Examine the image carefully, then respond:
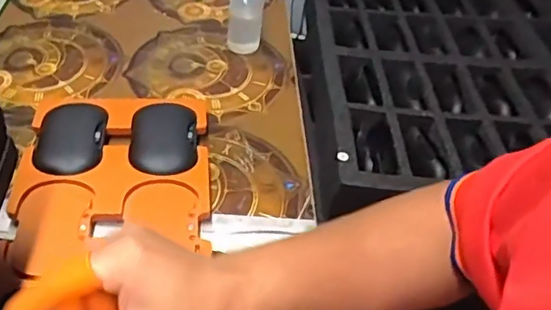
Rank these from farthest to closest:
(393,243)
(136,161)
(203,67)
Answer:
1. (203,67)
2. (136,161)
3. (393,243)

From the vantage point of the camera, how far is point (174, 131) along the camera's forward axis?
0.449 meters

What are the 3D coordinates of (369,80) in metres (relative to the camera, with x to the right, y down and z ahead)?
(0.101, -0.084, 0.613)

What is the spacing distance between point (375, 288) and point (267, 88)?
0.254 m

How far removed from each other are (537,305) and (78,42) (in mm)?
499

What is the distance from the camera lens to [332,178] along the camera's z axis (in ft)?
2.068

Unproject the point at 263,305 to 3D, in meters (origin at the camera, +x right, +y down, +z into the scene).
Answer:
(-0.008, 0.086, 0.303)

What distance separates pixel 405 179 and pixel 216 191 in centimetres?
18.0

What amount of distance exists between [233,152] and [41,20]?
31.0cm

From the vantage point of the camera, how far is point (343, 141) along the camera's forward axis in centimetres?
53.0

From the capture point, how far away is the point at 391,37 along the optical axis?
0.698 metres

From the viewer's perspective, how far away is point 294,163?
18.39 inches

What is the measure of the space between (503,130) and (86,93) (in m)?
0.428

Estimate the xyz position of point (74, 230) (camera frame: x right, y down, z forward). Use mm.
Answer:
(-148, 56, 368)

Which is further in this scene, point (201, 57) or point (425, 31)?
point (425, 31)

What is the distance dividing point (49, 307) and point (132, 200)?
13.4 cm

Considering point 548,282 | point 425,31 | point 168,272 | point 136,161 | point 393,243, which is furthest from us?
point 425,31

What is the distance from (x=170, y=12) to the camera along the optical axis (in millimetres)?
623

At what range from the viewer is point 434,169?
53.2 centimetres

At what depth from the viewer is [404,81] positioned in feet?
2.039

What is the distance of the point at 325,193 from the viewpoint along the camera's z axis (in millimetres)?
620

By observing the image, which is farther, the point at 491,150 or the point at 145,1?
the point at 145,1

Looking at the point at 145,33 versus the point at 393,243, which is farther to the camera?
the point at 145,33
